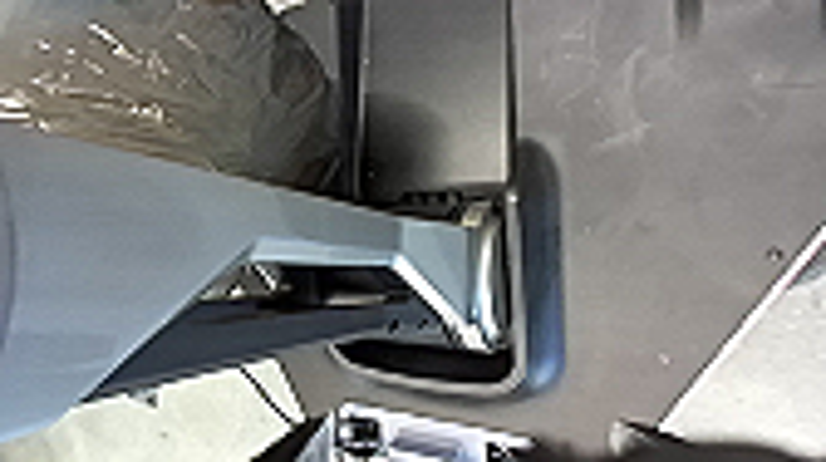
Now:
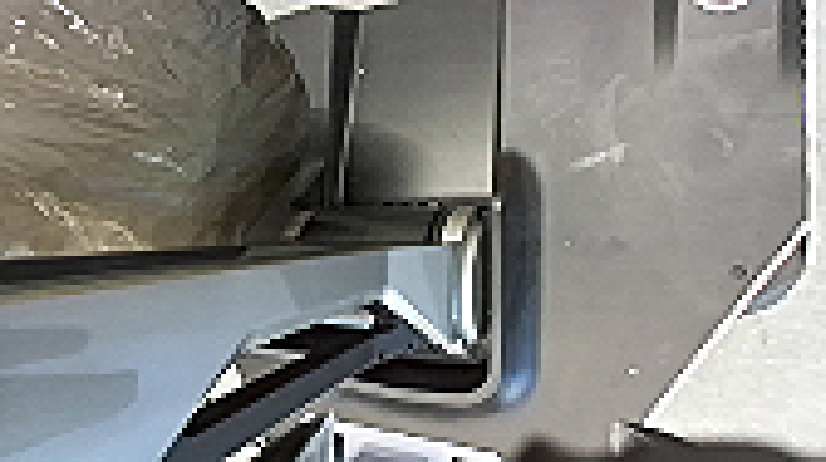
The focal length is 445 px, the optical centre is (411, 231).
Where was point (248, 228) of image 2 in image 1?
hidden
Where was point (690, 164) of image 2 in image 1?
[720, 141]
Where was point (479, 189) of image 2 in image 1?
[495, 177]
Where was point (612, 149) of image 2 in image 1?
[633, 130]
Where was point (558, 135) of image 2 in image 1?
[575, 117]
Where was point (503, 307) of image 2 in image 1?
[526, 299]
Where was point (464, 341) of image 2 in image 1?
[484, 334]
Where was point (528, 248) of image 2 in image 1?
[549, 237]
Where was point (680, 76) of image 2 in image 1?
[707, 43]
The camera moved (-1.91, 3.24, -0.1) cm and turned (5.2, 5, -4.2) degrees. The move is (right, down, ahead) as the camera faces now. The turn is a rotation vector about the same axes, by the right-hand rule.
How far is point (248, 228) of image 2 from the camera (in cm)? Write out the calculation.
Match in image 1: hidden, so can't triangulate
Depth ~ 35.9 cm
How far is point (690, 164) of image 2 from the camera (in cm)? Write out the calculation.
Match in image 1: (720, 141)
Lens distortion: small
Corrected for the turn = (720, 141) rotated by (-5.2, -5, 4.2) degrees = (666, 206)
Disparity in y = 206 - 164 = 42 px
Pixels from centre = 206 - 231 = -25 px
Depth = (focal length * move down - pixels from centre * move ahead) / disparity = (445 * 3.24 - (-25) * (-0.1)) / 42 = (1441.8 - 2.5) / 42 = 1439.3 / 42 = 34.3 cm
